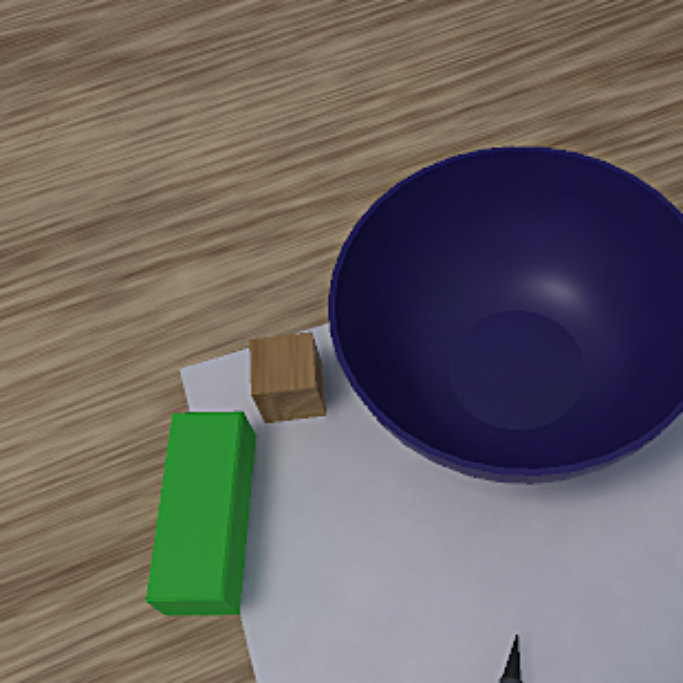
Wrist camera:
If I'm looking through this camera, how far away is the bowl seen at x=525, y=313?
=> 45.5 cm
how far between the bowl seen at x=525, y=313 and the surface at x=322, y=481
=> 13.9 cm
What is the distance between the surface at x=488, y=637 and the block seen at x=203, y=516, measured point to point?
=> 14.0 cm
distance from camera to the block seen at x=203, y=516?
=> 39.2 cm
